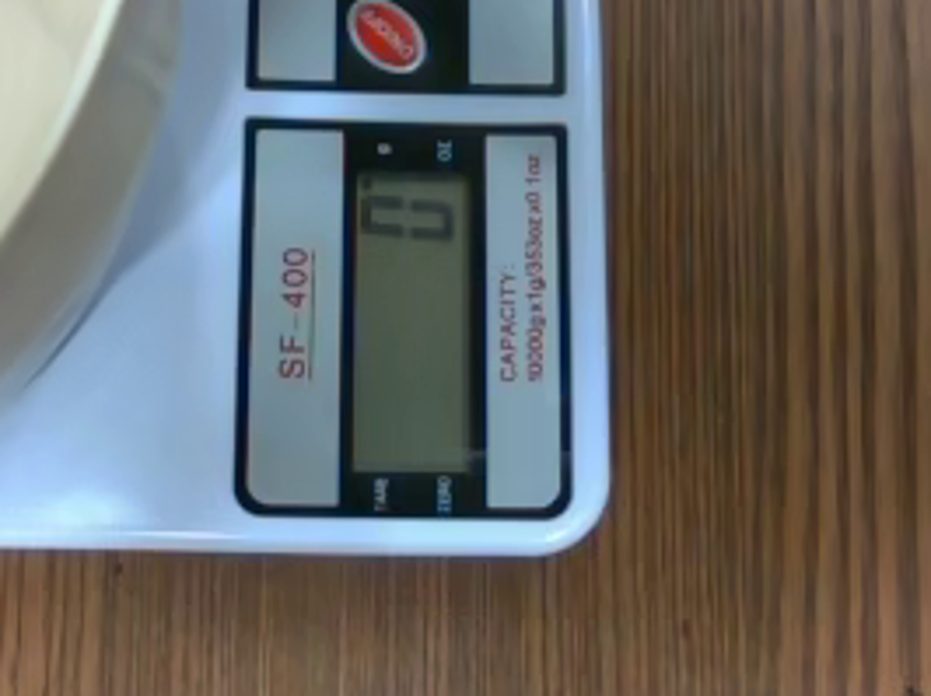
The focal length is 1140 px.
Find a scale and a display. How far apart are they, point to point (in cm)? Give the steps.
Scale: at (320, 389), depth ≈ 19.1 cm
Display: at (414, 201), depth ≈ 19.6 cm
Offset across the image ≈ 3.6 cm
Depth offset = 19.6 − 19.1 = 0.5 cm
Total distance = √(offset across the image² + depth offset²) = √(3.6² + 0.5²) = 3.6 cm
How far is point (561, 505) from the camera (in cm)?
18.9
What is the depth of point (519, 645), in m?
0.202
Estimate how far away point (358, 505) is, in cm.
18.9
